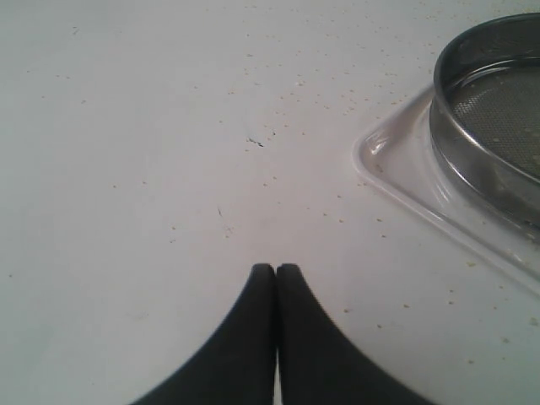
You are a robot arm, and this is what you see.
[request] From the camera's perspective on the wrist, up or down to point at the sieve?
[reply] Nudge it up.
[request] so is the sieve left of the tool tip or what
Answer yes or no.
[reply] No
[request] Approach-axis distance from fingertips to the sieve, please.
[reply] Roughly 216 mm ahead of the tips.
